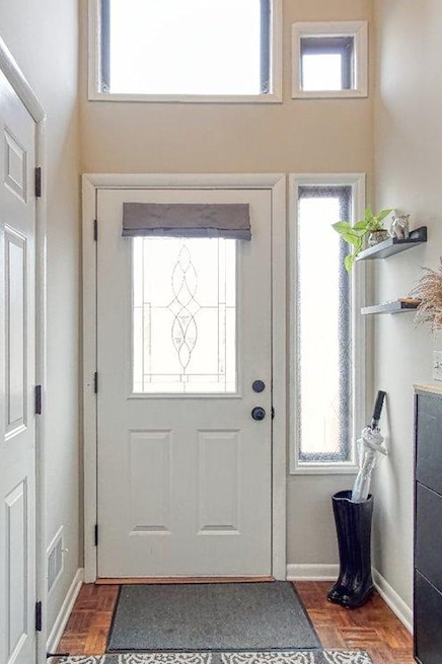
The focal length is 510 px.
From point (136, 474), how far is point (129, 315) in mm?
875

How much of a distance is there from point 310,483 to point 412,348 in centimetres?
94

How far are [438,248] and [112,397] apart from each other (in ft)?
5.74

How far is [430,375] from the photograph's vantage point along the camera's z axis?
2235 mm

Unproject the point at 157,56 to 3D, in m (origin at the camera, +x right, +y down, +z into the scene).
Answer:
(-0.36, -1.55, 2.89)

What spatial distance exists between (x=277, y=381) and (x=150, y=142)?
58.7 inches

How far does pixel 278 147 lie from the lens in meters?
2.86

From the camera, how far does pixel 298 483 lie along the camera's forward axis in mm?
2812

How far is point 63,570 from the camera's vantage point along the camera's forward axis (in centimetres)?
230

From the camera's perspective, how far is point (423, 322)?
88.7 inches

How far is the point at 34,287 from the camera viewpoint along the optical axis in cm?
192

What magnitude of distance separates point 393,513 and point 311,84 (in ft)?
7.71

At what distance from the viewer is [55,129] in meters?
2.29

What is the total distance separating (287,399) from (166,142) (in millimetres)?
1568

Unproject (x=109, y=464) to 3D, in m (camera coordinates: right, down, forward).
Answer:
(-0.61, 0.73, 2.73)

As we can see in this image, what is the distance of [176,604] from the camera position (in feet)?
8.11

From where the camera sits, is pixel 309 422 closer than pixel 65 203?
No

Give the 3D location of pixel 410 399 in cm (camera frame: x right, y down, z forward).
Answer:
(87, 32, 242)

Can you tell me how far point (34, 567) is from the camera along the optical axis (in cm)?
185
